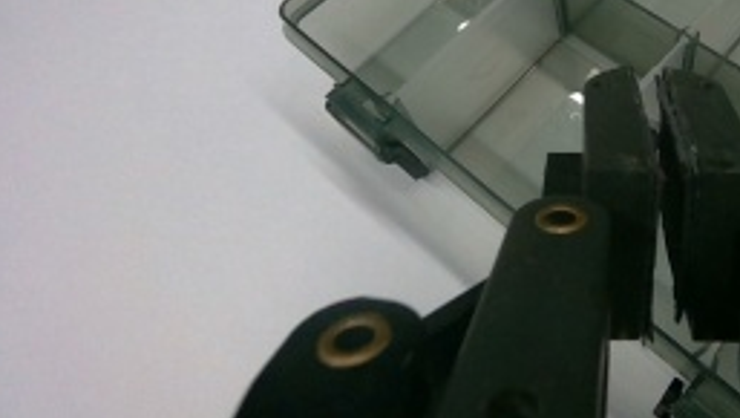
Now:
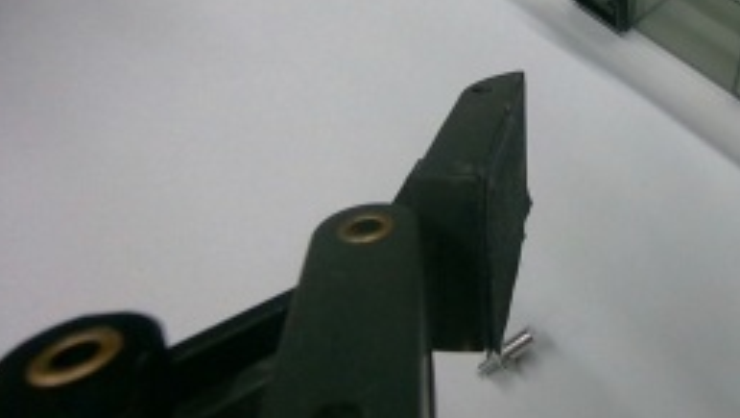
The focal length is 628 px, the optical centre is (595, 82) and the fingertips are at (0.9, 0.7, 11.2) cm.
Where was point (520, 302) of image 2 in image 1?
out of view
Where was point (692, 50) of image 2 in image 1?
[494, 195]
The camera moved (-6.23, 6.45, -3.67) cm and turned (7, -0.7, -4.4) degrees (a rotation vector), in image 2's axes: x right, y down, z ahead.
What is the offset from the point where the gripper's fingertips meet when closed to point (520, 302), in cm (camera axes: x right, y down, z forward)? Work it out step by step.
In image 1: out of view, so can't triangulate
Depth ≈ 16.8 cm
Right of the camera = (x - centre x) × depth / focal length = (520 - 595) × 16.8 / 628 = -2.0 cm
Down from the camera = (y - centre y) × depth / focal length = (302 - 82) × 16.8 / 628 = 5.9 cm
Offset = (right, down, depth) - fingertips = (-2.0, 5.9, 16.8) - (0.9, 0.7, 11.2) = (-2.9, 5.2, 5.6) cm
Between the fingers? no
